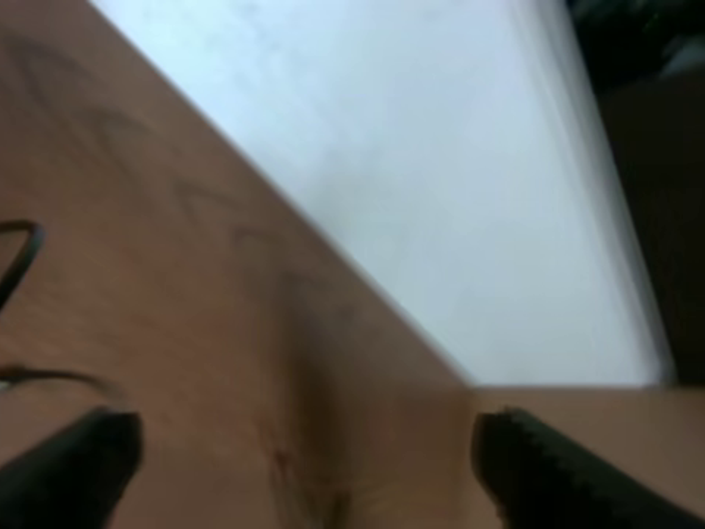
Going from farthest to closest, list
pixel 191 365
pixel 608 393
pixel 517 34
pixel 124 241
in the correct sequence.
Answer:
pixel 608 393, pixel 191 365, pixel 124 241, pixel 517 34

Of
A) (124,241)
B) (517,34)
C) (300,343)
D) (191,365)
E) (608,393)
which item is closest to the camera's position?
(517,34)

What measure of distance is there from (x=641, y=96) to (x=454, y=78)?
3.595 feet

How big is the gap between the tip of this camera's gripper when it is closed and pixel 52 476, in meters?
0.045

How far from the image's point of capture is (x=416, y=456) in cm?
92.5

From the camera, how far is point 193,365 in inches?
20.42

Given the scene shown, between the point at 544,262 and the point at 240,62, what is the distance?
1.587ft

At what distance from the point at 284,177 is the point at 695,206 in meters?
0.925

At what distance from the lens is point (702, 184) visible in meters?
1.089

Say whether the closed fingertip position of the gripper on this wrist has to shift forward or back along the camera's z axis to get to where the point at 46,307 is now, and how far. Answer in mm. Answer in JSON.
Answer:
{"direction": "forward", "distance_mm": 300}

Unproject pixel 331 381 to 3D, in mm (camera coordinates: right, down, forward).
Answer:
(-34, 178, 729)

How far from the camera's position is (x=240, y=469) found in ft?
1.822

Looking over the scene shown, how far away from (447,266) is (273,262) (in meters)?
0.268

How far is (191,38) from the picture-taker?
47.1 cm

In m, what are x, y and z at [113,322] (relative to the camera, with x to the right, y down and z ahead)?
(-0.233, 0.057, 0.446)

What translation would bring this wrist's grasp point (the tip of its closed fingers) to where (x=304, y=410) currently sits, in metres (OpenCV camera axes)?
(-0.058, 0.171, 0.573)

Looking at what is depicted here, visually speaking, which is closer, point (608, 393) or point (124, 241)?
point (124, 241)

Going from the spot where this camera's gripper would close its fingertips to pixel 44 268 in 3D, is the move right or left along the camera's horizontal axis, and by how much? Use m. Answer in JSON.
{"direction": "left", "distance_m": 0.262}

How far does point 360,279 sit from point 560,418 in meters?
0.540

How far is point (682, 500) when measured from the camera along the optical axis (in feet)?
2.795

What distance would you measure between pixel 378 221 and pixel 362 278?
16.9cm

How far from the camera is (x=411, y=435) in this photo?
3.015 feet

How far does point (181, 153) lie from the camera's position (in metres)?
0.541

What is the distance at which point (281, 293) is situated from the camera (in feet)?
2.163

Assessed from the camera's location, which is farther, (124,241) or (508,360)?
(508,360)

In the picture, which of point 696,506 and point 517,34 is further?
point 696,506

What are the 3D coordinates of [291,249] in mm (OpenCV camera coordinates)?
(-90, -22, 690)
